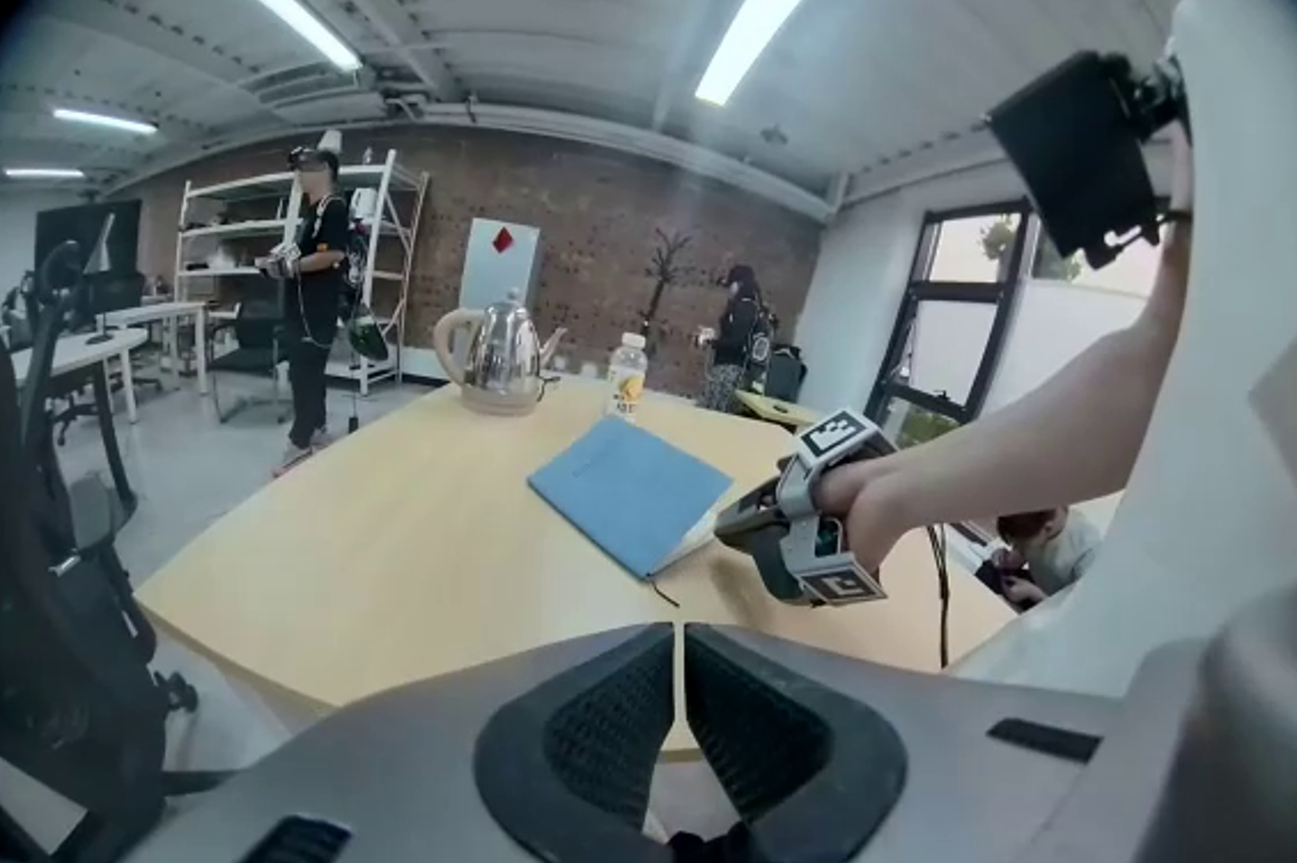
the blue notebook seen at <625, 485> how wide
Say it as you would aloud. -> fourteen centimetres
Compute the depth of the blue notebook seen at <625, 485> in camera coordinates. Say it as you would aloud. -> thirty-eight centimetres
